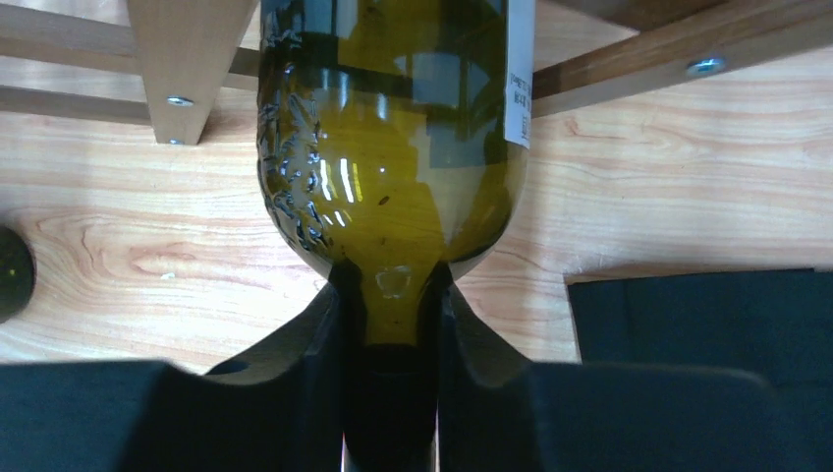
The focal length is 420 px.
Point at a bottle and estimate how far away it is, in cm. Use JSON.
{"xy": [394, 103], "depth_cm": 10.3}
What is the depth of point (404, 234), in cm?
11.1
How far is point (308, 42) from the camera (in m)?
0.104
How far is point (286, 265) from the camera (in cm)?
22.9
